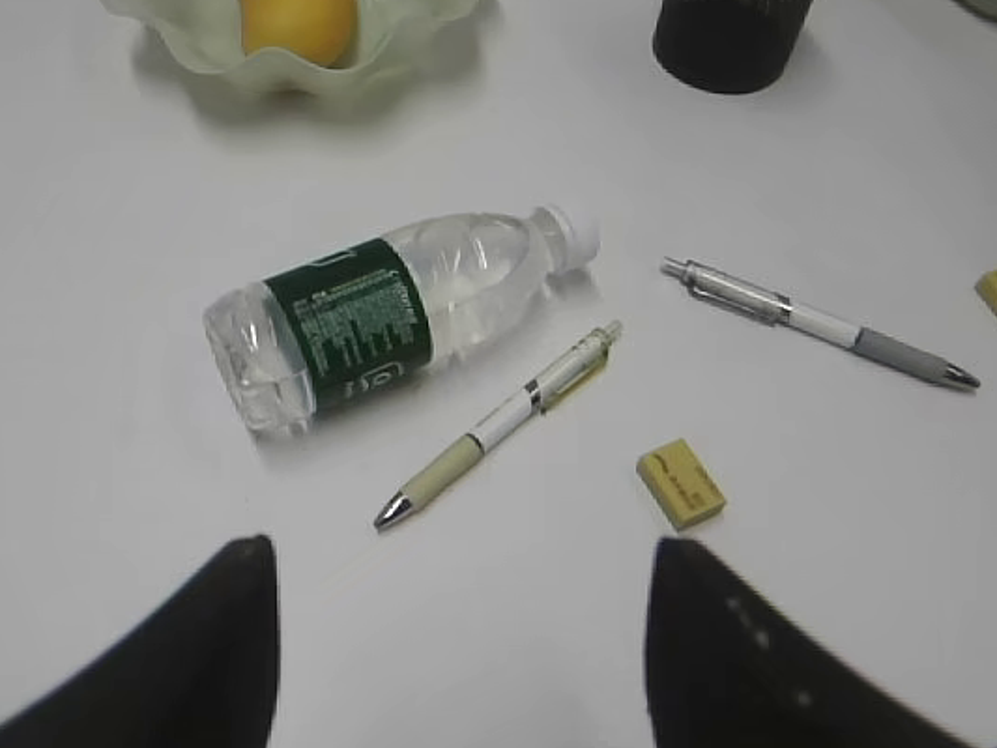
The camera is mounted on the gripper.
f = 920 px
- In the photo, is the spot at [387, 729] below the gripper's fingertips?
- yes
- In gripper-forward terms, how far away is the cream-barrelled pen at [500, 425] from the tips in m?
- 0.254 m
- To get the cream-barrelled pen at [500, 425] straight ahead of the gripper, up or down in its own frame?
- down
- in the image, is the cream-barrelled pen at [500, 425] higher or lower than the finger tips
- higher
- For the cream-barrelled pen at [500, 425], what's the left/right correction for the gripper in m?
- right 0.021 m
